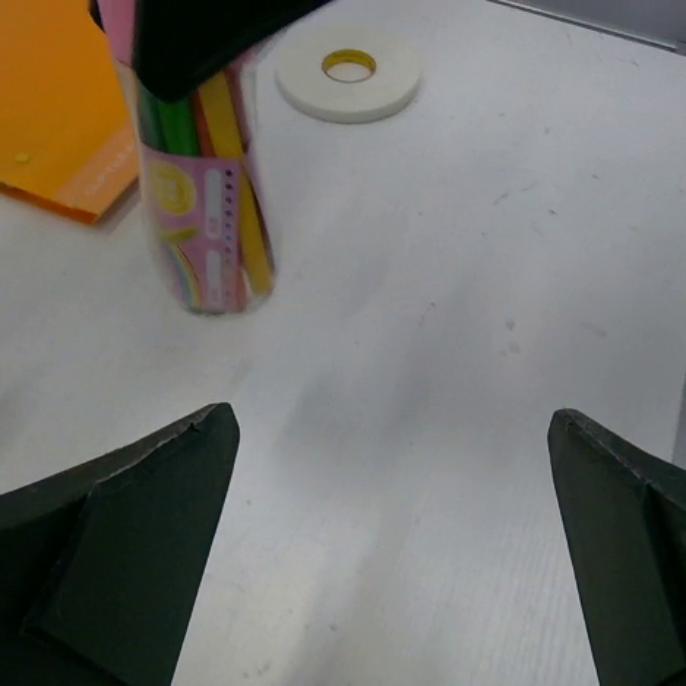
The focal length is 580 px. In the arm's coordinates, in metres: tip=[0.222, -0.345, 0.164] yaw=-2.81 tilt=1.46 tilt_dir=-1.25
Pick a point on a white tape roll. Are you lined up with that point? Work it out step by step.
White tape roll: at (348, 70)
Spot straight below the gripper: (383, 559)
Gap right in the image ≈ -0.040 m
Gap up in the image ≈ 0.368 m
Image right, in the arm's axes = (cos(yaw), sin(yaw)) = (cos(-2.81), sin(-2.81)) = (-0.946, -0.326)
Image up, in the arm's axes = (-sin(yaw), cos(yaw)) = (0.326, -0.946)
Move = gap right × image right + gap up × image up = -0.040 × (-0.946, -0.326) + 0.368 × (0.326, -0.946) = (0.158, -0.335) m
New position = tip + move = (0.222, -0.345) + (0.158, -0.335) = (0.380, -0.680) m
Length of the move = √(0.158² + (-0.335)²) = 0.370 m
Lined up (within 0.02 m)? 0.370 ≥ 0.02, so no
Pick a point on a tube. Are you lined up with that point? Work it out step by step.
Tube: at (205, 204)
Spot straight below the gripper: (383, 559)
Gap right in the image ≈ -0.065 m
Gap up in the image ≈ 0.082 m
Image right, in the arm's axes = (cos(yaw), sin(yaw)) = (cos(-2.81), sin(-2.81)) = (-0.946, -0.326)
Image up, in the arm's axes = (-sin(yaw), cos(yaw)) = (0.326, -0.946)
Move = gap right × image right + gap up × image up = -0.065 × (-0.946, -0.326) + 0.082 × (0.326, -0.946) = (0.088, -0.056) m
New position = tip + move = (0.222, -0.345) + (0.088, -0.056) = (0.310, -0.401) m
Length of the move = √(0.088² + (-0.056)²) = 0.104 m
Lined up (within 0.02 m)? 0.104 ≥ 0.02, so no
